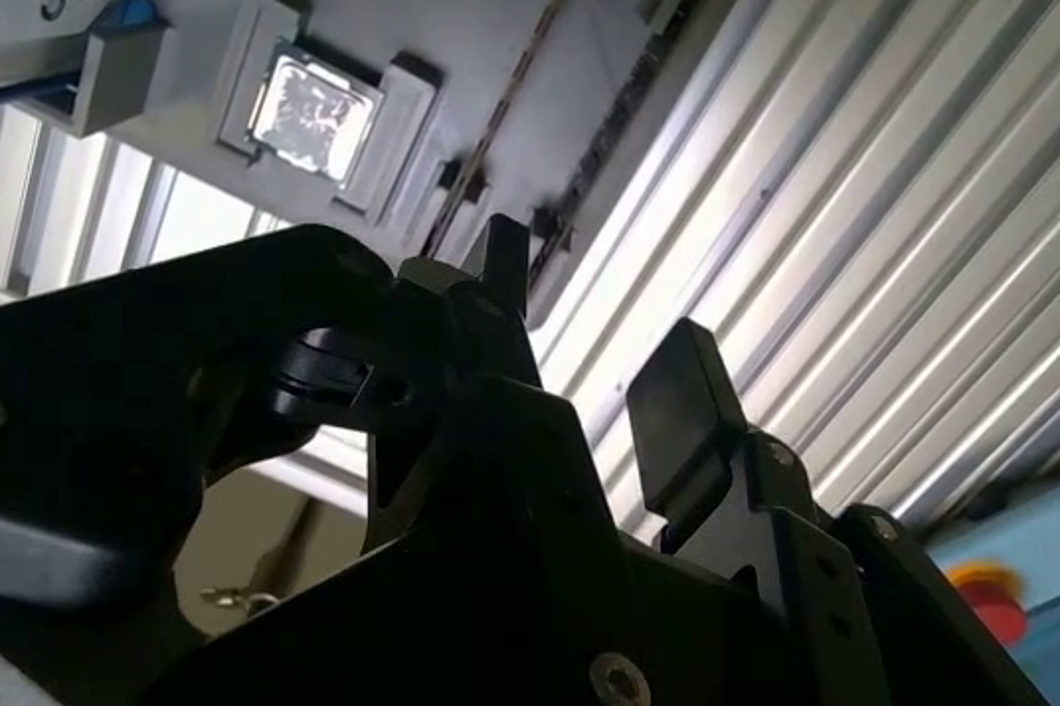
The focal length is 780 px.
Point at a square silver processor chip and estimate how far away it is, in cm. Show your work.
Position in the image: (313, 115)
Opposite edges: (261, 90), (362, 141)
Size in the image = √((362 - 261)² + (141 - 90)²) = 113 px
Physical size ≈ 3.6 cm
Depth = focal length × physical size / size in the image = 780 × 3.6 / 113 = 24.8 cm
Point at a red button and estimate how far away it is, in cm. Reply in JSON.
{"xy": [989, 598], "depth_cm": 31.8}
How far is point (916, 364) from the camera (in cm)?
31.7
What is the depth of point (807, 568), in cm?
8.8
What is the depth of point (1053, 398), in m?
0.324
